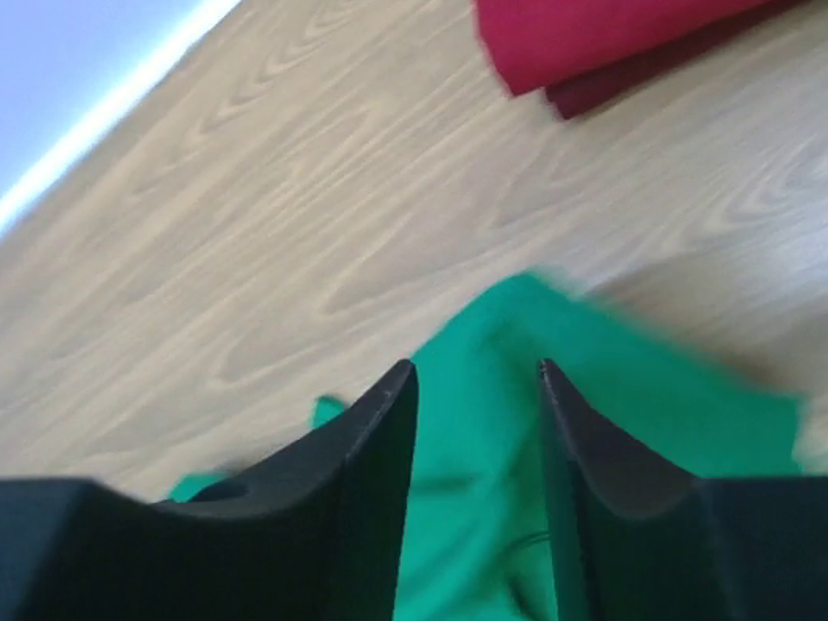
Along where the gripper points, the separation between its tips and the green cloth at (475, 588) is 0.3 inches.
